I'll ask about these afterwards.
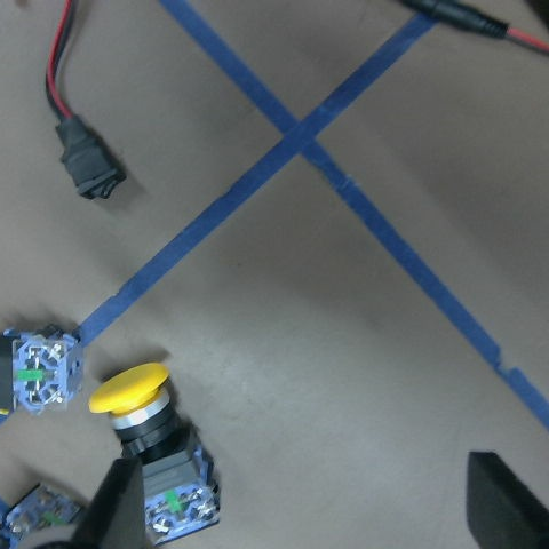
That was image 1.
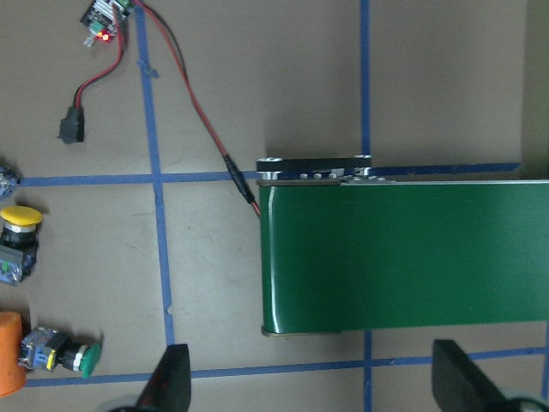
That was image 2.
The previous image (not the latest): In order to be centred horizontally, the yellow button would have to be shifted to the right.
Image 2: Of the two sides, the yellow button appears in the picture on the left.
